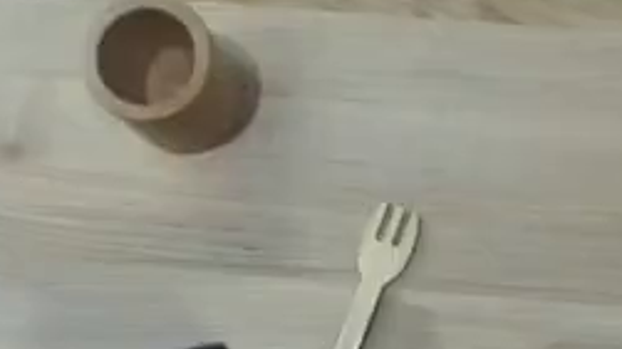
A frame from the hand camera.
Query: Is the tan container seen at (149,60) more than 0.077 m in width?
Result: No
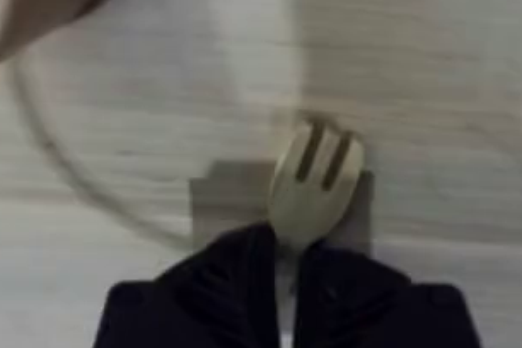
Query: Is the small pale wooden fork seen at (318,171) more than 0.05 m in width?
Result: No
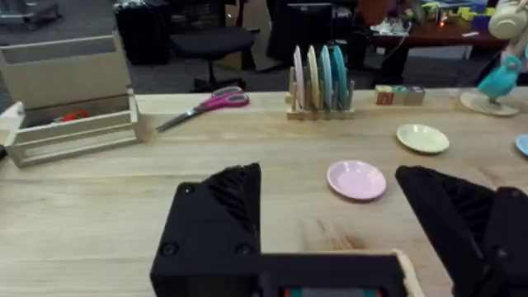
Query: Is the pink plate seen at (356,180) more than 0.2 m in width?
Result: No
